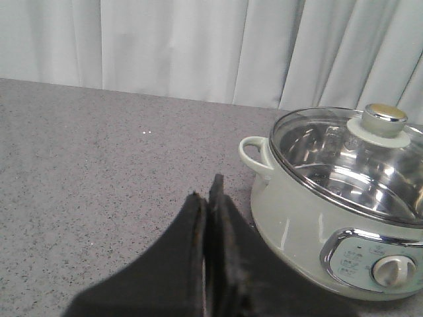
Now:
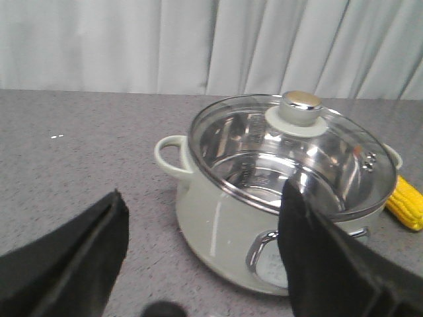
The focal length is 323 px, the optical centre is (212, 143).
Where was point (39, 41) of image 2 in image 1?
[139, 51]
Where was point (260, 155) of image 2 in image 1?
[335, 168]
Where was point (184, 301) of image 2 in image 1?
hidden
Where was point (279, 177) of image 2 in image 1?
[352, 192]
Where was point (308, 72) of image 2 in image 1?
[385, 94]
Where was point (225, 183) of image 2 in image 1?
[306, 178]
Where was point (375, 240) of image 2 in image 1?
out of view
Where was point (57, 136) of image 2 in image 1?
[146, 132]
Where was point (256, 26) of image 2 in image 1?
[335, 47]
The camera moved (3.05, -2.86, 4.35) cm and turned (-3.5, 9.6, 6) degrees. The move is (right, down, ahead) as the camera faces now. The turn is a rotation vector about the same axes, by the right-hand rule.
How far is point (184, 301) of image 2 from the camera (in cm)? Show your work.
In image 1: hidden, so can't triangulate
Estimated depth ≈ 35.0 cm
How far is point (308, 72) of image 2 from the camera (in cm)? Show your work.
In image 1: (385, 94)
Lens distortion: small
With the camera's turn undone = (385, 94) rotated by (3.5, -9.6, -6) degrees = (316, 64)
Disparity in x = 316 − 308 = 8 px, too small to triangulate
Estimated depth ≈ 79.2 cm
